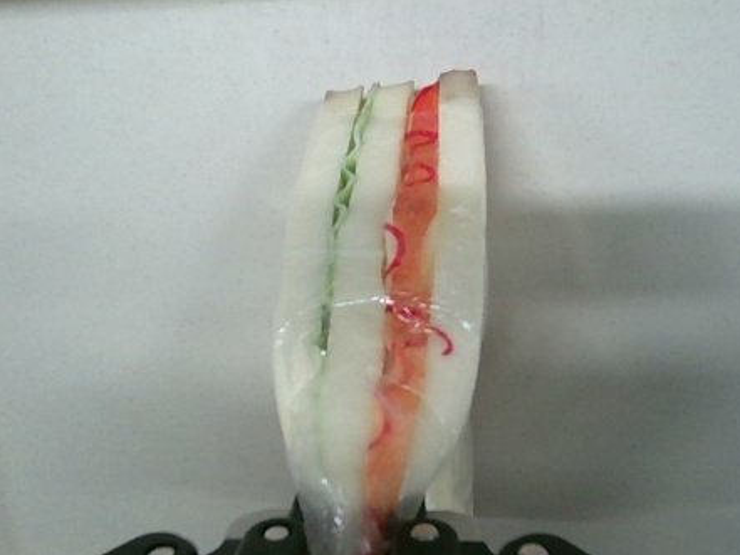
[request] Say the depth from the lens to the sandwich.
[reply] About 14.7 cm
